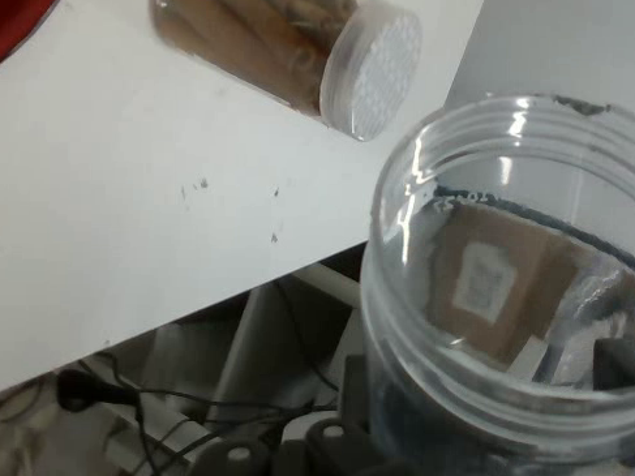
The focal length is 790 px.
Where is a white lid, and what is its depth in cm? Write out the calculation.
Pixel: (372, 63)
Edges: (344, 132), (396, 8)
Span in the image = √((396 - 344)² + (132 - 8)²) = 134 px
Physical span ≈ 5.9 cm
Depth = focal length · physical span / span in the image = 790 · 5.9 / 134 = 34.8 cm
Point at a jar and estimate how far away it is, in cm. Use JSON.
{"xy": [331, 50], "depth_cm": 35.3}
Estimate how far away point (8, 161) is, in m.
0.357
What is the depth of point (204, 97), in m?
0.462
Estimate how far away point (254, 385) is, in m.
1.533
